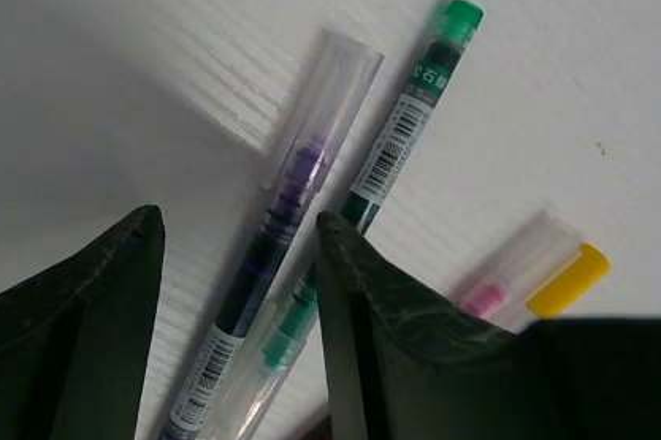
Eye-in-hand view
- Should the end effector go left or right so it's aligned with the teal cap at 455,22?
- right
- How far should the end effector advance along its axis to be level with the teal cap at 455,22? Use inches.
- 1.9 inches
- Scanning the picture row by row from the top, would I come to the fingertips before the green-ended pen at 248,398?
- yes
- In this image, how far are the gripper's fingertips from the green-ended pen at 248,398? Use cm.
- 5.9 centimetres
